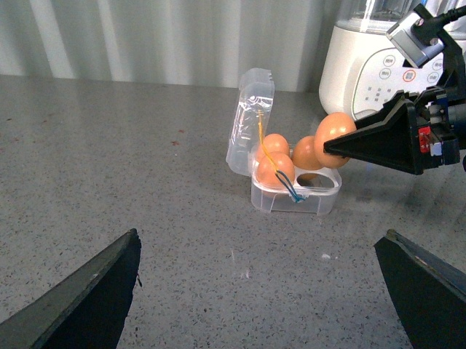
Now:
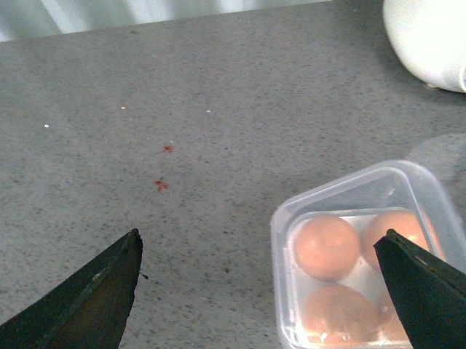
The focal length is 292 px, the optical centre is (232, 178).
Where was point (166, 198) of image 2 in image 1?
[178, 148]
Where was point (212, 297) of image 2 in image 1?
[202, 183]
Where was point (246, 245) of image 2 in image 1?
[226, 167]
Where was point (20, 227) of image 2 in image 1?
[77, 149]
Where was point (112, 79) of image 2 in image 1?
[146, 102]
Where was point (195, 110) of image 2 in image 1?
[201, 119]
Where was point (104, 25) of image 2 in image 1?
[144, 80]
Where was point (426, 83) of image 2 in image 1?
hidden
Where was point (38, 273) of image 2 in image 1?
[89, 166]
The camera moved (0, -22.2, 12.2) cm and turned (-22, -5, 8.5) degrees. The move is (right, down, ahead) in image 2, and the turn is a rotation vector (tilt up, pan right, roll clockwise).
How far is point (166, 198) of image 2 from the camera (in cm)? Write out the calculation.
In image 1: (178, 148)
Lens distortion: small
Without the rotation = (178, 148) rotated by (22, 5, -8.5) degrees = (186, 33)
Disparity in y = 33 - 198 = -165 px
Pixels from centre = 33 - 178 = -145 px
Depth = (focal length · move down - pixels from centre · move ahead) / disparity = (292 · (-22.2) - (-145) · 12.2) / (-165) = (-6482.4 - (-1769)) / (-165) = -4713.4 / (-165) = 28.6 cm
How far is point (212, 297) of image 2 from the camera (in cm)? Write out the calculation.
In image 1: (202, 183)
Lens distortion: small
Without the rotation = (202, 183) rotated by (22, 5, -8.5) degrees = (219, 69)
Disparity in y = 69 - 297 = -228 px
Pixels from centre = 69 - 178 = -109 px
Depth = (focal length · move down - pixels from centre · move ahead) / disparity = (292 · (-22.2) - (-109) · 12.2) / (-228) = (-6482.4 - (-1329.8)) / (-228) = -5152.6 / (-228) = 22.6 cm
